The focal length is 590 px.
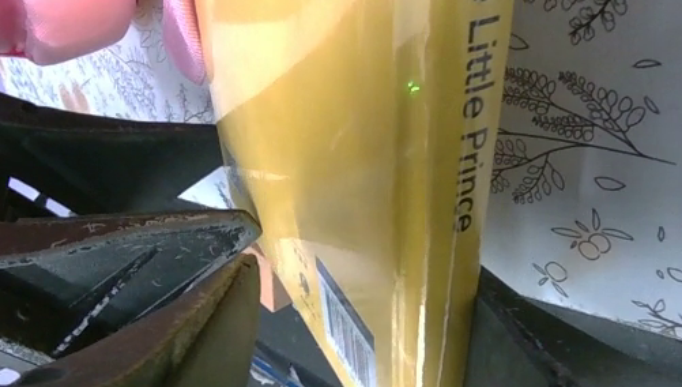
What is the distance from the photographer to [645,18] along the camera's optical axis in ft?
0.34

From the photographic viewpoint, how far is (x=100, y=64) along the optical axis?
35.6 centimetres

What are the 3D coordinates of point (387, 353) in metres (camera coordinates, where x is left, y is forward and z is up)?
(-0.010, 0.122, -0.033)

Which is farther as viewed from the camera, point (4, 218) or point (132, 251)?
point (4, 218)

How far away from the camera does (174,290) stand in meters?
0.21

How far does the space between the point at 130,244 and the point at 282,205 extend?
0.169ft

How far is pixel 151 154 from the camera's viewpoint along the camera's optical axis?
23.3 centimetres

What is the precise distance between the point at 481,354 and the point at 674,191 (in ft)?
0.16

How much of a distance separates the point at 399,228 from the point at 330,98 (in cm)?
3.1

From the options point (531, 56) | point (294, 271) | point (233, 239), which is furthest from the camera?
point (233, 239)

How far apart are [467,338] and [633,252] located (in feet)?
0.14

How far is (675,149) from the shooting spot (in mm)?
110

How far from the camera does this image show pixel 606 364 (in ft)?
0.25

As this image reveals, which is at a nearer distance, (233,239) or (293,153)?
(293,153)

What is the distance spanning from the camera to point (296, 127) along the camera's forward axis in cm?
14.1

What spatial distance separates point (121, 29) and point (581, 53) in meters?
0.18

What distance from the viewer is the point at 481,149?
0.09m

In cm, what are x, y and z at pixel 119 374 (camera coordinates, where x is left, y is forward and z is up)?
(2.8, 7.5, -2.3)

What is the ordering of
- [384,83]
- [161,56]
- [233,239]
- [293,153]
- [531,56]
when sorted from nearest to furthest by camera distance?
1. [384,83]
2. [531,56]
3. [293,153]
4. [233,239]
5. [161,56]

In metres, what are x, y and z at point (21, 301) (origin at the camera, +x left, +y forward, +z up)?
(0.100, 0.185, -0.034)

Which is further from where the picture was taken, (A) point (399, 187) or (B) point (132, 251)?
(B) point (132, 251)

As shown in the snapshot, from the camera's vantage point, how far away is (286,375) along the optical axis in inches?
12.60

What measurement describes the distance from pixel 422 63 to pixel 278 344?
25.7 cm
